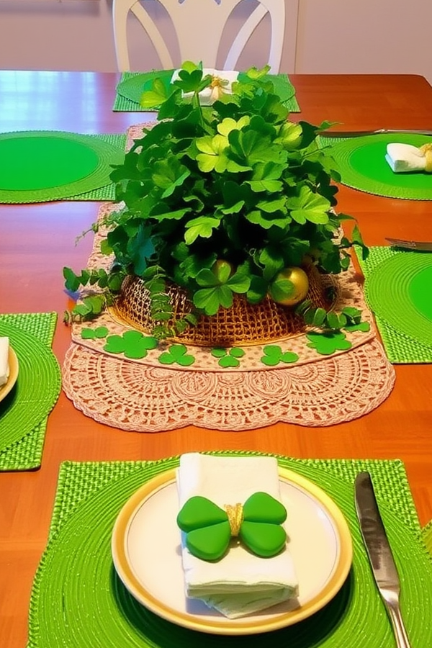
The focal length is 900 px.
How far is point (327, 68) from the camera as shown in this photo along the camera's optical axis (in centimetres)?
319

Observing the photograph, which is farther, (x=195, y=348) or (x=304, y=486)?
(x=195, y=348)

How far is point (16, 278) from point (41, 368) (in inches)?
9.3

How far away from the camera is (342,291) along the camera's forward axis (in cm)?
123

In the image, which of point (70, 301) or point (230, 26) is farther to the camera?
point (230, 26)

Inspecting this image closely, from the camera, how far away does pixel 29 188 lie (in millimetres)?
1520

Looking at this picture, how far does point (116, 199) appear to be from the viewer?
1.17 m

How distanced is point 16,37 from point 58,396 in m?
2.42

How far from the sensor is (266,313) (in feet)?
3.66

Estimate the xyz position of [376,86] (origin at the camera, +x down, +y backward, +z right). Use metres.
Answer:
(-0.56, -2.08, 0.38)

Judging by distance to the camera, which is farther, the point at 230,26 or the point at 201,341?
the point at 230,26

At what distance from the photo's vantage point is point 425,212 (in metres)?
1.47

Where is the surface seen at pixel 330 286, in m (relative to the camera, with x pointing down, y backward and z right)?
(-0.05, -1.19, 0.15)

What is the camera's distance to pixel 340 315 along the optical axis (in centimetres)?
114

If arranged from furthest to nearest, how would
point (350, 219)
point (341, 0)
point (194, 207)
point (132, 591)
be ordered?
1. point (341, 0)
2. point (350, 219)
3. point (194, 207)
4. point (132, 591)

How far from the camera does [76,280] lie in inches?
46.9

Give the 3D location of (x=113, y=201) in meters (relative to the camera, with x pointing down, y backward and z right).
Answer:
(-0.20, -1.46, -0.17)

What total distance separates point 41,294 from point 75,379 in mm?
215

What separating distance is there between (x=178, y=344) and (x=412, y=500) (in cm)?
36

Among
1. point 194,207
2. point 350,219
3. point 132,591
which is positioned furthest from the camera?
point 350,219

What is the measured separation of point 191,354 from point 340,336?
0.62ft

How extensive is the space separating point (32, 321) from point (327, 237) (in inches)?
15.4

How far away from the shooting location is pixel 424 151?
160 centimetres
